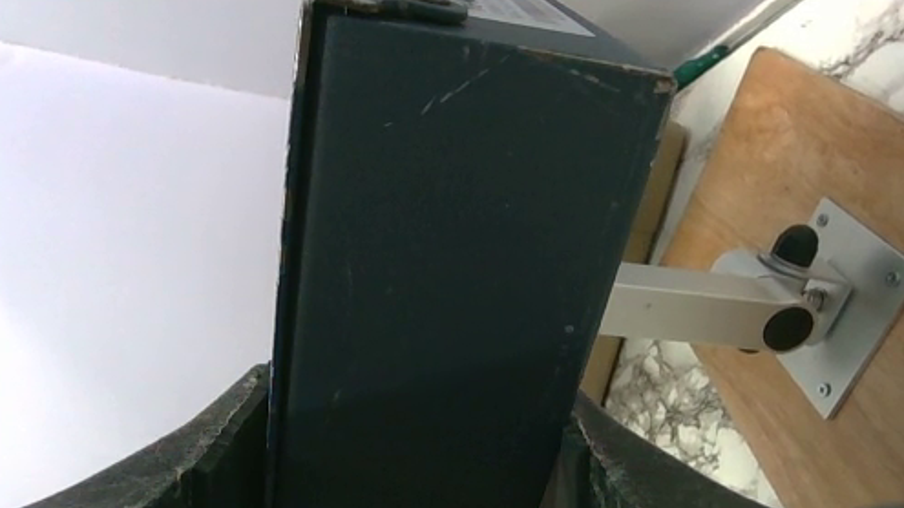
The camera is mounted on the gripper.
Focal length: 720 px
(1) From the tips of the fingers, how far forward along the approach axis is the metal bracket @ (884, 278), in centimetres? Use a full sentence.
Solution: The forward offset of the metal bracket @ (884, 278) from the gripper's fingertips along the gripper's axis is 16.9cm.
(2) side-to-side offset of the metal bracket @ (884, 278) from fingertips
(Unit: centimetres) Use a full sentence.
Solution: The side offset from the fingertips to the metal bracket @ (884, 278) works out to 24.5cm right.
